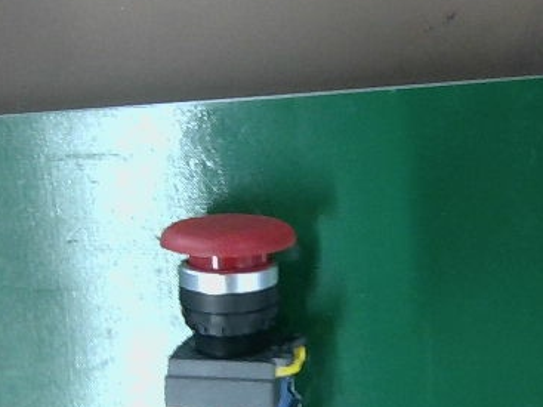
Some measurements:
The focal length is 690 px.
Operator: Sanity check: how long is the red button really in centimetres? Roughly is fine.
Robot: Maybe 4 centimeters.
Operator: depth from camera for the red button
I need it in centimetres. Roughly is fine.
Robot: 20 centimeters, roughly.
